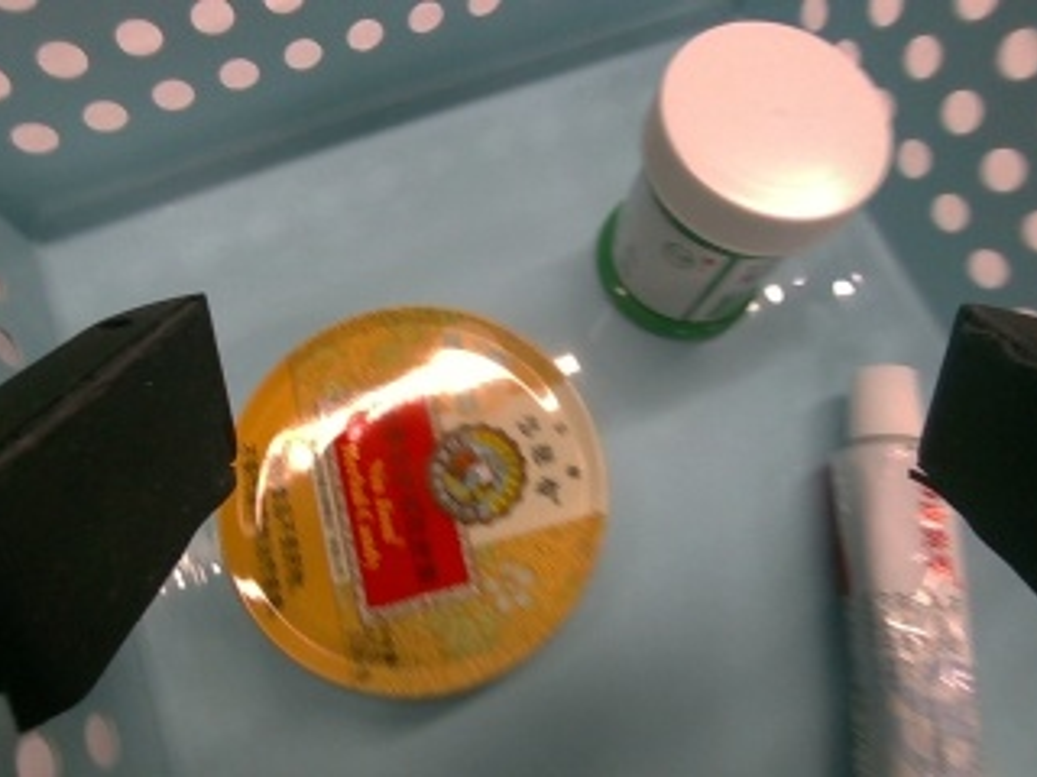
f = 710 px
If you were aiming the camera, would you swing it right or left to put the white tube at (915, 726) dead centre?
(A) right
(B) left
A
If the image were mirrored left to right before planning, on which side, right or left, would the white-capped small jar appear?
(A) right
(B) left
B
